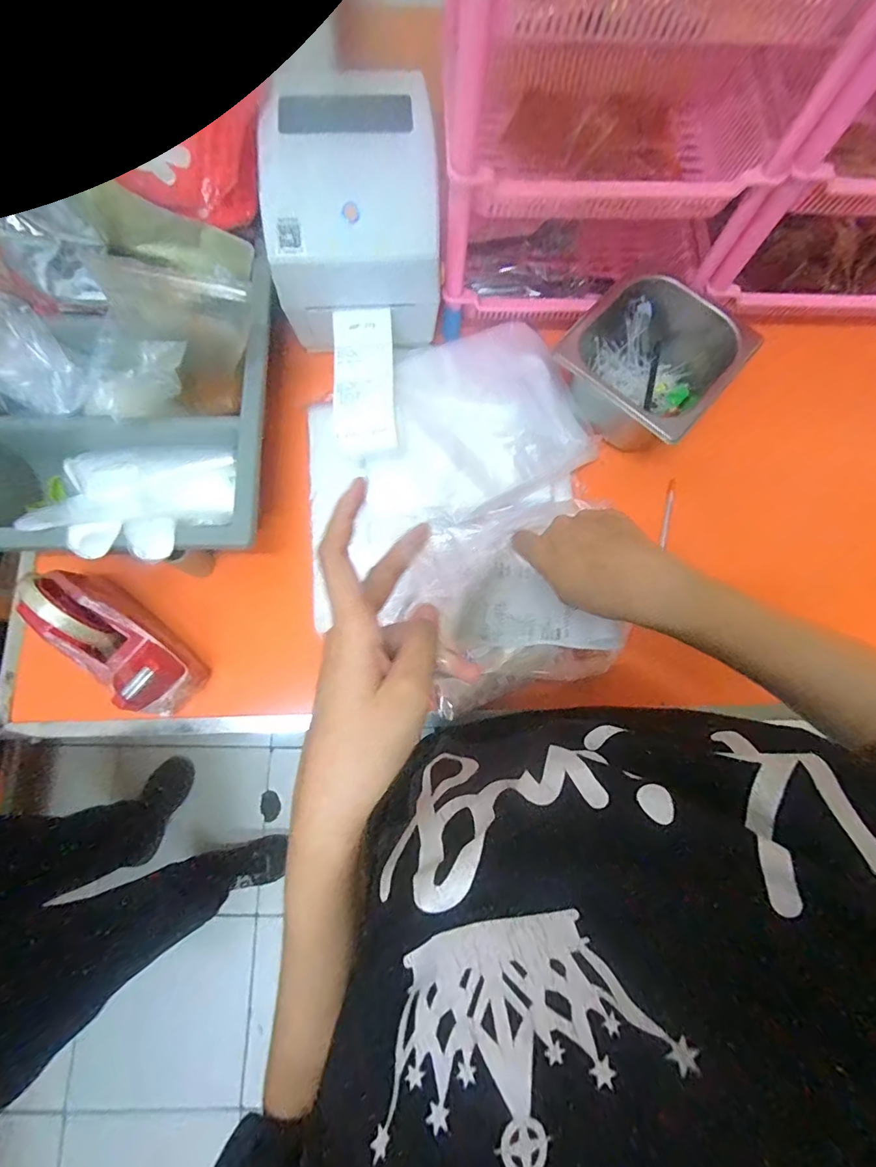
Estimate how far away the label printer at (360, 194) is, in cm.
52.3
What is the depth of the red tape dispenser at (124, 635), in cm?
46.8
